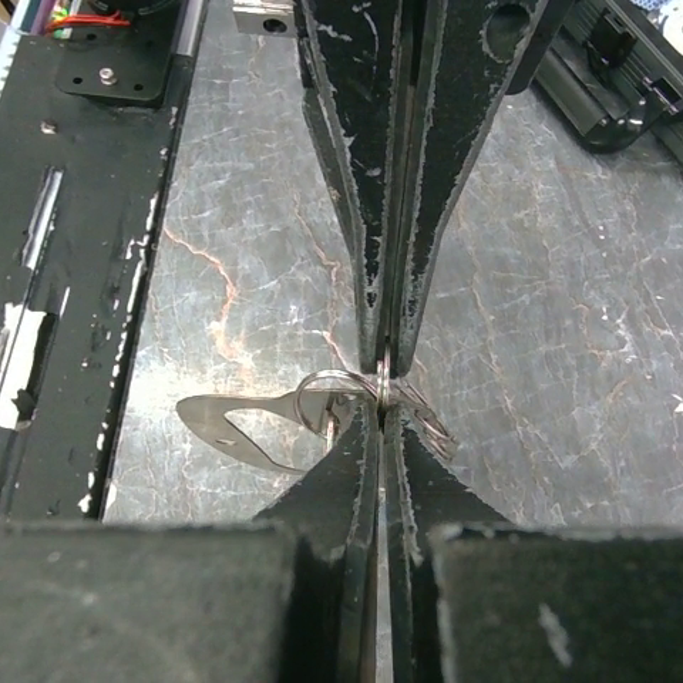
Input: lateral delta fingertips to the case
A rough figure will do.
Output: right by 165 millimeters
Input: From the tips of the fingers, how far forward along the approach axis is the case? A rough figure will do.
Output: 346 millimeters
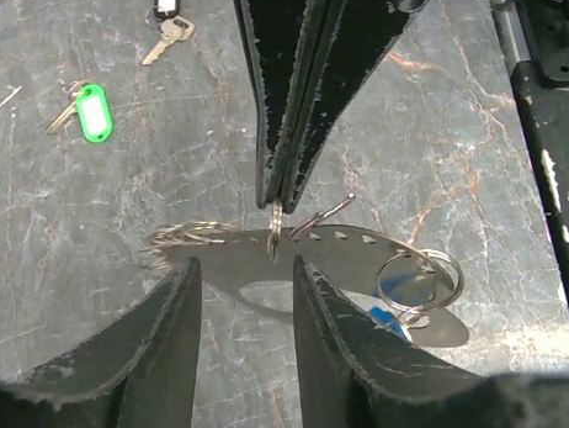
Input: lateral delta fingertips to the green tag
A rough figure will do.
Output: left by 112 millimeters
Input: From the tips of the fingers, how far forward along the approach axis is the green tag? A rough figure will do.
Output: 219 millimeters
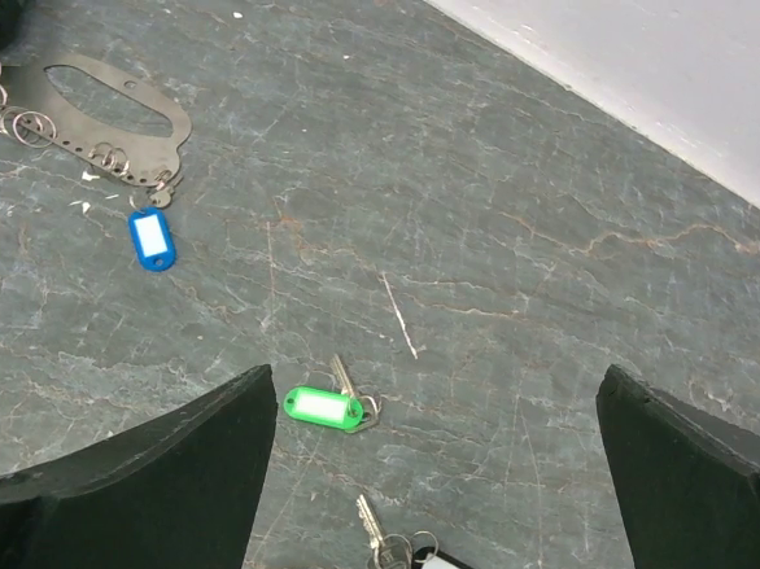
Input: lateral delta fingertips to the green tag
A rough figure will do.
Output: left by 72 millimeters
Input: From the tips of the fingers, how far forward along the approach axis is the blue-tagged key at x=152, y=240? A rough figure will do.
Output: 185 millimeters
